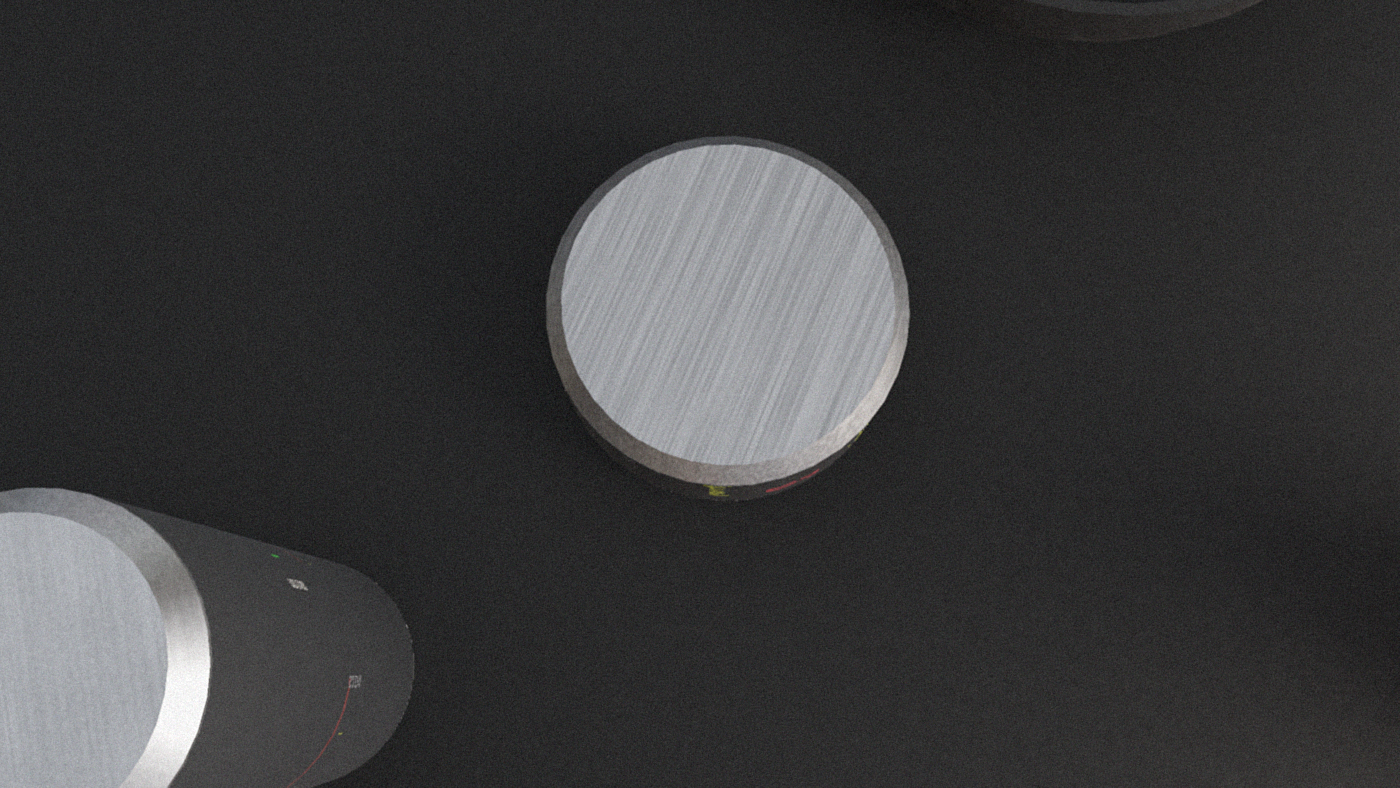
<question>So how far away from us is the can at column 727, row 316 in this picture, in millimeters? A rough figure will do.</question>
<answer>279 mm</answer>
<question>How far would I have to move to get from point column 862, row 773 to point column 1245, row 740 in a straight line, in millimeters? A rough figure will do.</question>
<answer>93 mm</answer>
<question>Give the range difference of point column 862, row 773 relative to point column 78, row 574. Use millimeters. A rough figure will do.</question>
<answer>123 mm</answer>
